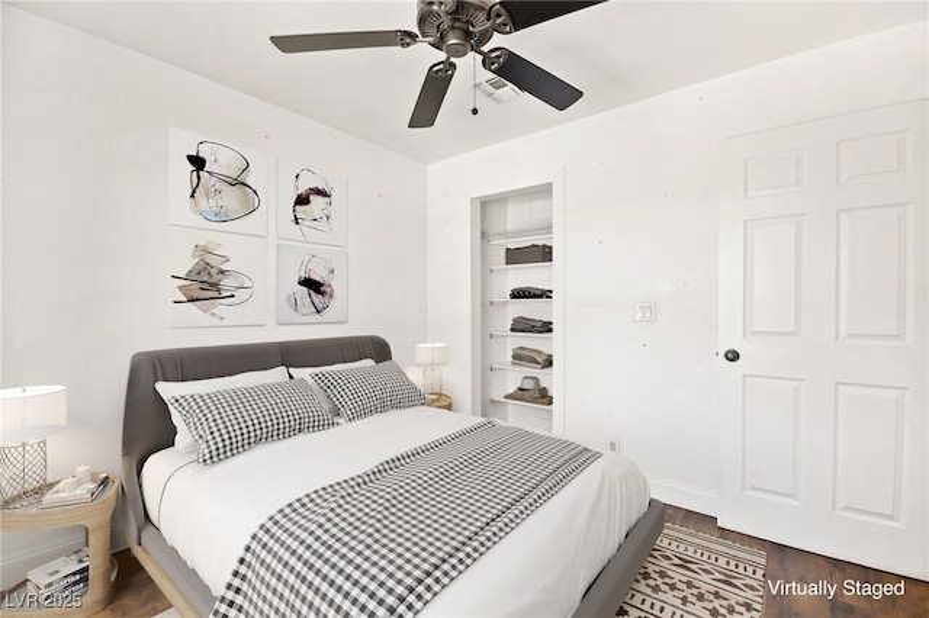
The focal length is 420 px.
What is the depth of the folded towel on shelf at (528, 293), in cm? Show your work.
Edges: (509, 292), (552, 292)
Actual size ≈ 37.3 cm
Apparent size = 552 − 509 = 43 px
Distance = focal length × actual size / apparent size = 420 × 37.3 / 43 = 364.3 cm
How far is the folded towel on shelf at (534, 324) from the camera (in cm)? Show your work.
Edges: (510, 323), (553, 326)
Actual size ≈ 37.0 cm
Apparent size = √((553 − 510)² + (326 − 323)²) = 43 px
Distance = focal length × actual size / apparent size = 420 × 37.0 / 43 = 361.4 cm
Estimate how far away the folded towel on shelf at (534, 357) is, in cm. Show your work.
Edges: (511, 353), (553, 361)
Actual size ≈ 36.9 cm
Apparent size = √((553 − 511)² + (361 − 353)²) = 43 px
Distance = focal length × actual size / apparent size = 420 × 36.9 / 43 = 360.4 cm
